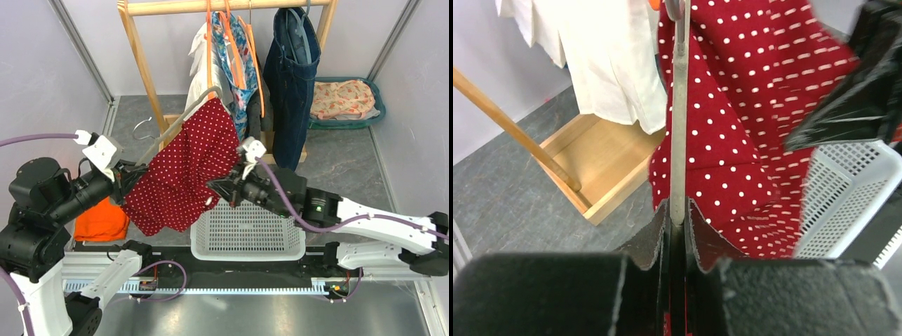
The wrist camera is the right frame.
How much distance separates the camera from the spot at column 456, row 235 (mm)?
623 mm.

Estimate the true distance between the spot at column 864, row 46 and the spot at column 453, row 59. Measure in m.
0.748 m.

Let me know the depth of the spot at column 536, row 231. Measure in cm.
60.9 cm.

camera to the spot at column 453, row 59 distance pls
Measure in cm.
58.5 cm.

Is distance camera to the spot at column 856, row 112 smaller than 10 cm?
Nope.

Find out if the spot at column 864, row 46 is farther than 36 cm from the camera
Nope.

